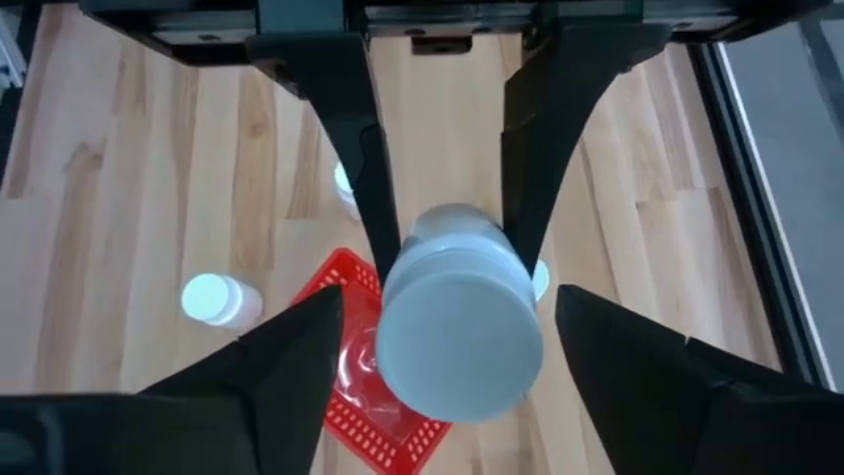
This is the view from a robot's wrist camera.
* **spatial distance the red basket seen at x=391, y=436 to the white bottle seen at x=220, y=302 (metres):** 0.17
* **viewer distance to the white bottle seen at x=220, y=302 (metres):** 0.32
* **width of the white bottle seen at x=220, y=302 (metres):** 0.04
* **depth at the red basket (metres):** 0.35
